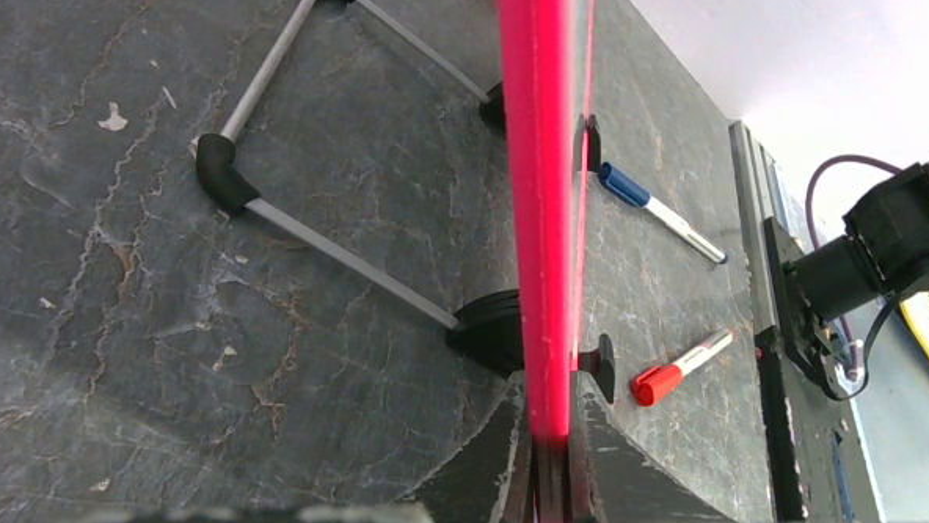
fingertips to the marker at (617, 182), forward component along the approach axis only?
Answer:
Around 249 mm
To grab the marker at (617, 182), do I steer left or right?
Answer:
Right
